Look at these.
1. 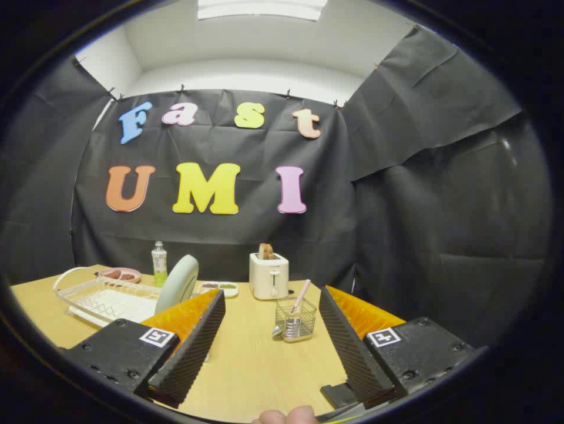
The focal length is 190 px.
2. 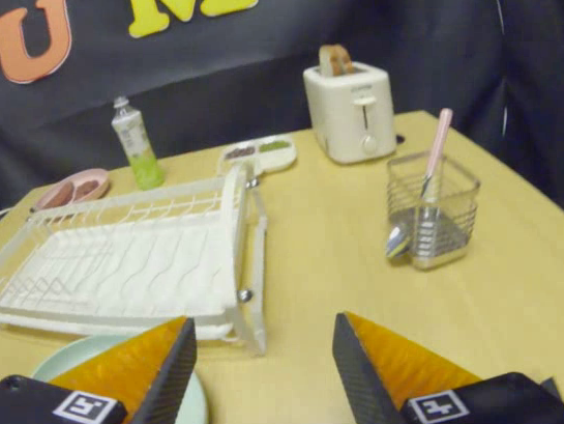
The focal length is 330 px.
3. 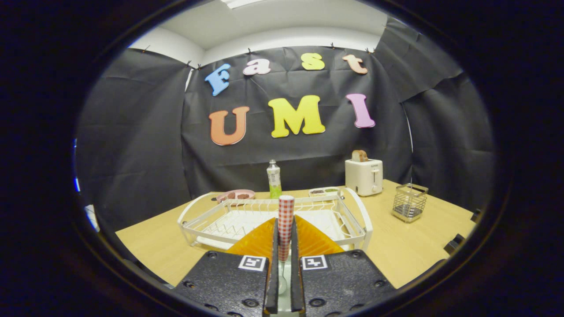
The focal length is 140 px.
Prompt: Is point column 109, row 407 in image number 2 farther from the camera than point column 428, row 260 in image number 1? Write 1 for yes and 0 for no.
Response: 0

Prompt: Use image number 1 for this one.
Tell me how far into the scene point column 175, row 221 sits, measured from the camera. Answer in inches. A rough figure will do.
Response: 33

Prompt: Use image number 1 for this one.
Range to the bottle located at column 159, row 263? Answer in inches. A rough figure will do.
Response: 23

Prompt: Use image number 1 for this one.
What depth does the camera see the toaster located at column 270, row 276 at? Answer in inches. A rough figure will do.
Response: 24

